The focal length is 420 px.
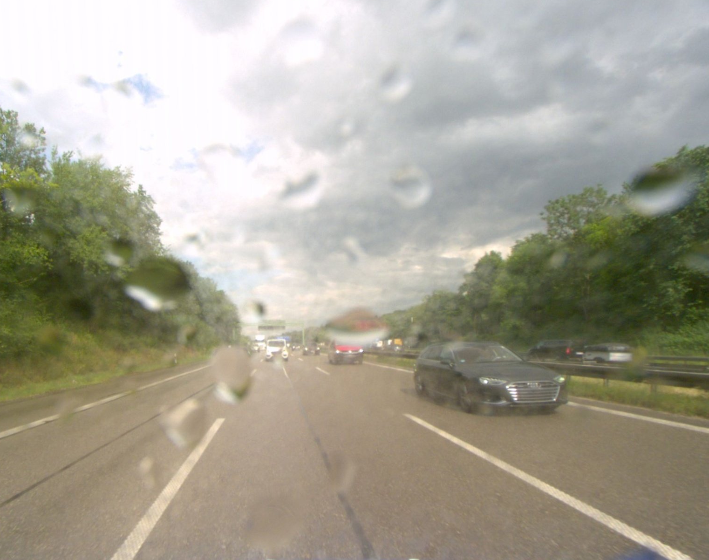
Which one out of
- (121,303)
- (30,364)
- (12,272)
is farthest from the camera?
(121,303)

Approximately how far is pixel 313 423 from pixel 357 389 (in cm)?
605

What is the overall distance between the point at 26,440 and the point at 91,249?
22.6m

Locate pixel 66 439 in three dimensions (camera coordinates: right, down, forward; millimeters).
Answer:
(-5329, 2877, 6613)

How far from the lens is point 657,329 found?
44.7 m

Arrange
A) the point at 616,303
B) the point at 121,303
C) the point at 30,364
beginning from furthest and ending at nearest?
the point at 616,303
the point at 121,303
the point at 30,364

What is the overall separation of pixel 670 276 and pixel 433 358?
39570 mm

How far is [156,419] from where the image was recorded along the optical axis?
343 inches

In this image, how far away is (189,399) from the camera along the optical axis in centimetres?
1209

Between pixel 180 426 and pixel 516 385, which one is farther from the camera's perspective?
pixel 516 385

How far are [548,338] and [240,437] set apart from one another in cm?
5657

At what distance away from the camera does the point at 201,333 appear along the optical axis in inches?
2553

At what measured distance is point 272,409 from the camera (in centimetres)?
1005

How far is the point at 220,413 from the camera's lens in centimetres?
935

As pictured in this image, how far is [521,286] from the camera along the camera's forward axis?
61481 millimetres

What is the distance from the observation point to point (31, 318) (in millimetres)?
19272

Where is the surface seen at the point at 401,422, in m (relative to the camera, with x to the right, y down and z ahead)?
(0.86, 2.88, 8.58)

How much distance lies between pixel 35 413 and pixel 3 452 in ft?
15.7

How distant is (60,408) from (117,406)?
64.6 inches

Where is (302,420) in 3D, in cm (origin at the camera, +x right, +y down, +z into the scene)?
(-118, 300, 875)

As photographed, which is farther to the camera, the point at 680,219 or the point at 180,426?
the point at 680,219

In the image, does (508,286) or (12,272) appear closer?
(12,272)

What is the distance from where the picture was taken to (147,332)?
139 ft
